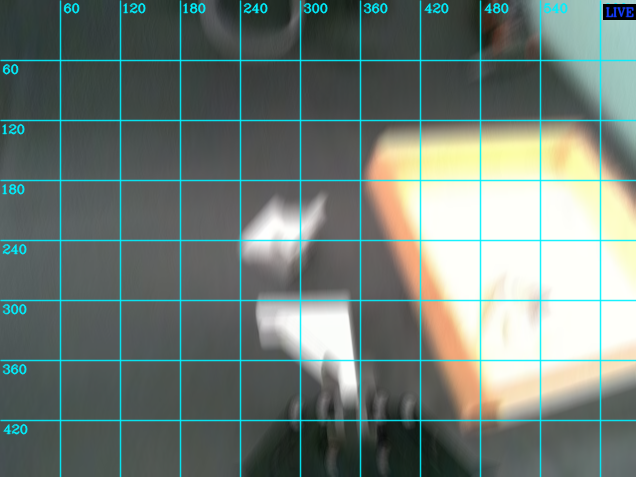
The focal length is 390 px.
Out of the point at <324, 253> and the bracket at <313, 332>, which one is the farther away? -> The point at <324, 253>.
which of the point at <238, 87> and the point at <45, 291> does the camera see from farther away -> The point at <238, 87>.
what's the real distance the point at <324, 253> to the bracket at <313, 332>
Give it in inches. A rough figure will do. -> 5 in.
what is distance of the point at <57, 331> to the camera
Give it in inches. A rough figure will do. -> 9 in.
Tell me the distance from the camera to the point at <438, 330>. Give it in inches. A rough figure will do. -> 10 in.
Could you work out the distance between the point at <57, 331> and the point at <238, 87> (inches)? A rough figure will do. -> 10 in.
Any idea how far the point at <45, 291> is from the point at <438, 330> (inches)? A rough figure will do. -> 10 in.
